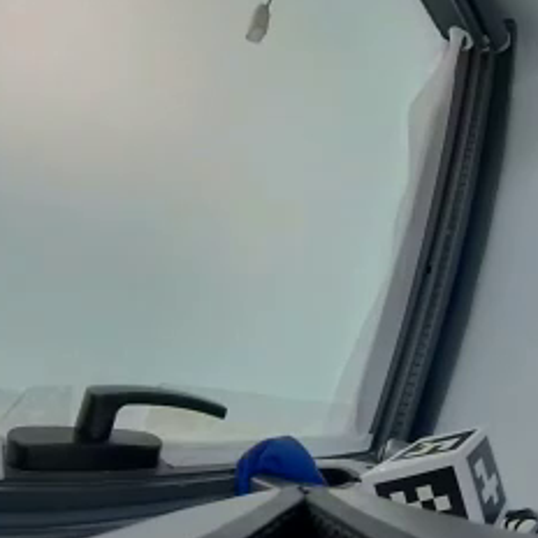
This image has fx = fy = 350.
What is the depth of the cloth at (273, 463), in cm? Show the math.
Real span ~ 6.9 cm
Edge pixels: (235, 468), (313, 459)
Span in the image = sqrt((313 - 235)**2 + (468 - 459)**2) = 79 px
Distance from the camera = focal length * real span / span in the image = 350 * 6.9 / 79 = 30.6 cm
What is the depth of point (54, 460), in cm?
20.1
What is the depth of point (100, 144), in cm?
22.0
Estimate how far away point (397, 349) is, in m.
0.495
